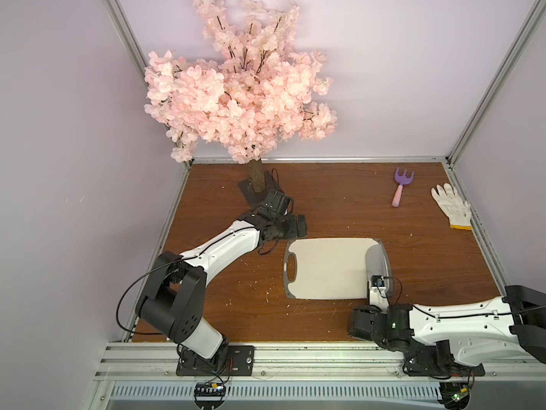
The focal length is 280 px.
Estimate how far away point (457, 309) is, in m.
0.509
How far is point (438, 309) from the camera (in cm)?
53.3
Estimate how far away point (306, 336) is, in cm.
79.6
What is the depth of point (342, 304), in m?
0.847
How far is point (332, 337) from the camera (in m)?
0.795
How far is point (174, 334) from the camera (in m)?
0.439
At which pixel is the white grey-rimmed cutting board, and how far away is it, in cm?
(329, 269), 91.8 cm
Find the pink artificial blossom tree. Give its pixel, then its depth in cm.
(243, 98), 73.6 cm
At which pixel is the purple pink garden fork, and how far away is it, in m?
(404, 179), 1.151 m
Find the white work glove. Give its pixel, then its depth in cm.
(458, 211), 105.3 cm
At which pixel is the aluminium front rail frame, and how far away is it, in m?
(322, 362), 0.763 m
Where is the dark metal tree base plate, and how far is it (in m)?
(255, 198), 1.106 m
